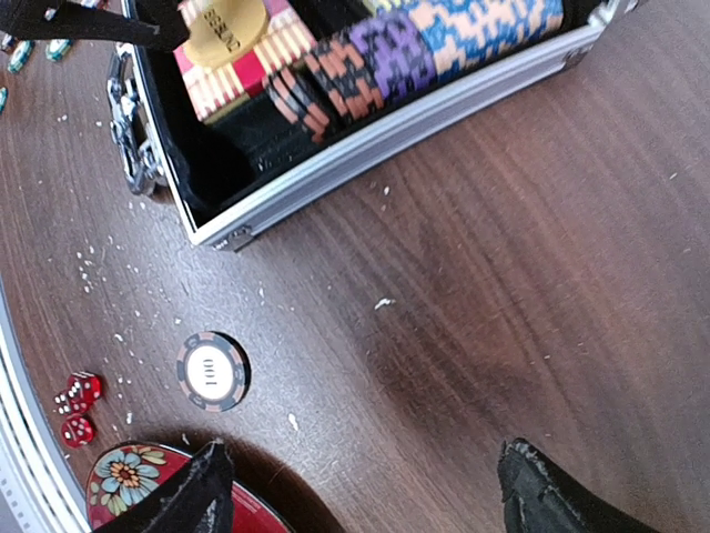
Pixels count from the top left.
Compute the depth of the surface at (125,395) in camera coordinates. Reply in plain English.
Depth: 0.177 m.
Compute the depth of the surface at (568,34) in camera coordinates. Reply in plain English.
Depth: 0.124 m.
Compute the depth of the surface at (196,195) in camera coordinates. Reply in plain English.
Depth: 0.138 m.
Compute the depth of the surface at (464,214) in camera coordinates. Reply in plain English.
Depth: 0.157 m.
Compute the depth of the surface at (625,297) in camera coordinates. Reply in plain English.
Depth: 0.142 m.
